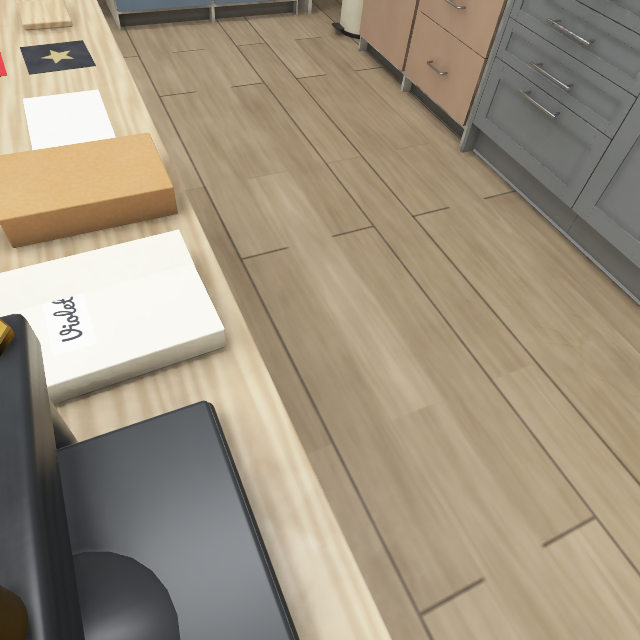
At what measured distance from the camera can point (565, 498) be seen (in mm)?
1314

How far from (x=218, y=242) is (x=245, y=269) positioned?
169 millimetres

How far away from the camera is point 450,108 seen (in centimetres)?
232.7

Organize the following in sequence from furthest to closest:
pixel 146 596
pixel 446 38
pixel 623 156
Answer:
1. pixel 446 38
2. pixel 623 156
3. pixel 146 596

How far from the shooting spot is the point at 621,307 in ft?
5.83

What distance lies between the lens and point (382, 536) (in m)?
1.21

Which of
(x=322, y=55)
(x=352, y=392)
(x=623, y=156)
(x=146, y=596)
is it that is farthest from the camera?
(x=322, y=55)

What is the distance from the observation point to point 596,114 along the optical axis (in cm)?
167.3

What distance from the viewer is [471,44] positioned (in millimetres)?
2098

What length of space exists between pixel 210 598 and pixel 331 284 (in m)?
1.50

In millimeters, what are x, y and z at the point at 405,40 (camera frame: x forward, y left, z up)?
(2484, -426, 1394)

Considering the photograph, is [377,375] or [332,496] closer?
[332,496]

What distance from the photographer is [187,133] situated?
88.18 inches

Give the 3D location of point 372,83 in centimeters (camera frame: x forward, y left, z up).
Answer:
(269.2, -28.4, 127.8)

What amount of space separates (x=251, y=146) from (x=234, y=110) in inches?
12.40

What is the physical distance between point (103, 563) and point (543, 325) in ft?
5.52

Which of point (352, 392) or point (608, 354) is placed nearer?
point (352, 392)

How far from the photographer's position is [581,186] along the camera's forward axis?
180.2 centimetres

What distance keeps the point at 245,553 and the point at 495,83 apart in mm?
2206

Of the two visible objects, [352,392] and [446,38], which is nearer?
[352,392]

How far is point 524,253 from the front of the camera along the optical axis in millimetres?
1918

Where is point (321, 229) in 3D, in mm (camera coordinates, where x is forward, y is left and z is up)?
(1906, -6, 346)

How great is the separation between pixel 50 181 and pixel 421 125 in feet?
7.27
